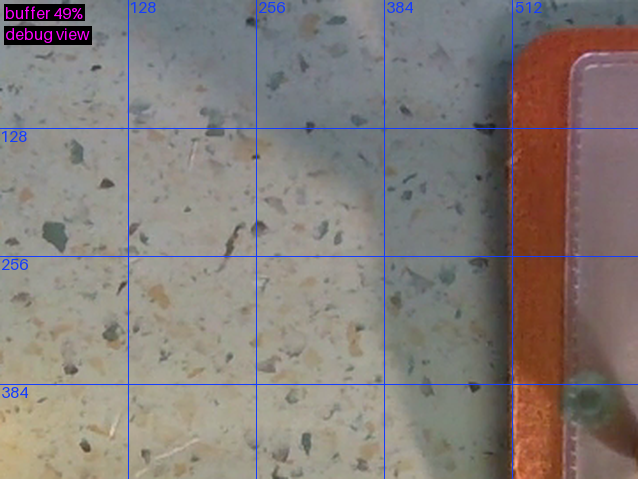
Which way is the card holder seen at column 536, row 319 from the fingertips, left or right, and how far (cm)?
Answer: Right: 3.5 centimetres.
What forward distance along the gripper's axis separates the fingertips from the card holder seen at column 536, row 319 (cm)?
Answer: 1.3 centimetres.
